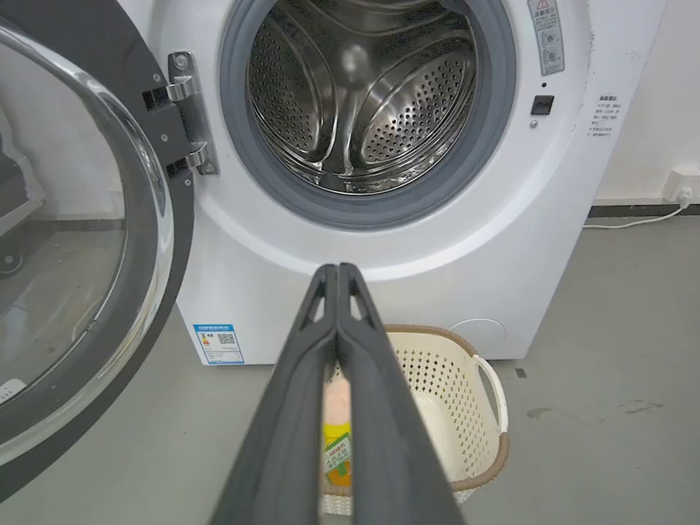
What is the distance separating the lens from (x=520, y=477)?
0.54 m

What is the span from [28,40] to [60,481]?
0.64m

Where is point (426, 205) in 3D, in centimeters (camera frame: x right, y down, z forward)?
(10.4, -7.8, 48.8)

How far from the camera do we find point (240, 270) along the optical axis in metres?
0.53

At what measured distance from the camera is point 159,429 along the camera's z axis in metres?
0.61

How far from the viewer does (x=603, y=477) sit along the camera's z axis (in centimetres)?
53.4

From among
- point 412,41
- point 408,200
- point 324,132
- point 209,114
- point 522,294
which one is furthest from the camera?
point 324,132

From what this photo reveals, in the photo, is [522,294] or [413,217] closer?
[413,217]

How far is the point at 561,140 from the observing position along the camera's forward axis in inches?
16.81

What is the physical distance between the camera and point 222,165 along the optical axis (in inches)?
17.76

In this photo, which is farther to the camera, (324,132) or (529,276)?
(324,132)

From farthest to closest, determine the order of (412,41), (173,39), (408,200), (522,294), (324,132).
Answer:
1. (324,132)
2. (412,41)
3. (522,294)
4. (408,200)
5. (173,39)

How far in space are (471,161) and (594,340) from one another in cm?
54.2

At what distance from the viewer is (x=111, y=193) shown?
0.32m

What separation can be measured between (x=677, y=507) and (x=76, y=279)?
0.82m

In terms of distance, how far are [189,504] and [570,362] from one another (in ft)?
2.34

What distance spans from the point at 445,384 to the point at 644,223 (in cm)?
93.5

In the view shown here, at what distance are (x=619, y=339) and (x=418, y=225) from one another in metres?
0.56

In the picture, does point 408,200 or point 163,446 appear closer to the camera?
point 408,200

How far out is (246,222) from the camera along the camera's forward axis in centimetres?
50.3

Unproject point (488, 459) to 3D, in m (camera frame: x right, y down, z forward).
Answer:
(0.172, 0.245, 0.443)

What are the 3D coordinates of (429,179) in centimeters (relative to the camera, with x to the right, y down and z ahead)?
(10.7, -11.3, 48.5)

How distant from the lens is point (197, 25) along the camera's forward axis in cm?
35.9
